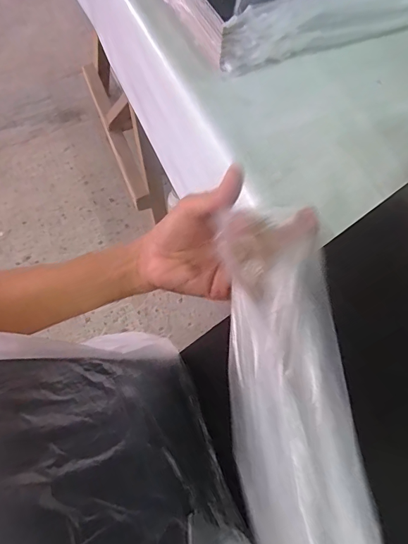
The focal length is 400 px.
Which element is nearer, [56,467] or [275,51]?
[56,467]

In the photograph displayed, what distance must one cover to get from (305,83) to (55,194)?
1034 mm

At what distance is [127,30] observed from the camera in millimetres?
658

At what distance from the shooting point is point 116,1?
65.5 centimetres

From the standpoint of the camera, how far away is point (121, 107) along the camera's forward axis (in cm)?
112.4

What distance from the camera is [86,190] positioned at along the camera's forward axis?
4.287 ft

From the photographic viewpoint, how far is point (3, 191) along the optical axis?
125.4 centimetres

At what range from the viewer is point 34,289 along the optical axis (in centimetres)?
33.6

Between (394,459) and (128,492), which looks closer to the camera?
(128,492)

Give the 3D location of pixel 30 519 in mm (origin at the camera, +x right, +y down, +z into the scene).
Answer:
(-99, 138, 224)

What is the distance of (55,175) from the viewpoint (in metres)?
1.321

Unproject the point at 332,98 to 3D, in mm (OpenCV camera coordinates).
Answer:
(154, -218, 504)

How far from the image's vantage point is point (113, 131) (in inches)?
45.78

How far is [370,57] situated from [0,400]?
0.578 m

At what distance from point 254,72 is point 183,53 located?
0.358ft

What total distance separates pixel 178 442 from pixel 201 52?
48.4cm

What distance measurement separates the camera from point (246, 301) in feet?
0.911

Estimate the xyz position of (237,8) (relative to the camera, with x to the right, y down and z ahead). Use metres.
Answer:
(0.034, -0.297, 0.433)

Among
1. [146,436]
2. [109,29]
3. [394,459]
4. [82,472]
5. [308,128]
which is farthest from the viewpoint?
[109,29]

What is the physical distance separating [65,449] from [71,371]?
0.063 meters

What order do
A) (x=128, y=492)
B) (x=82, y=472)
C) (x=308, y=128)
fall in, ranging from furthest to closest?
(x=308, y=128)
(x=128, y=492)
(x=82, y=472)

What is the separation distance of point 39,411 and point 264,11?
0.470 metres
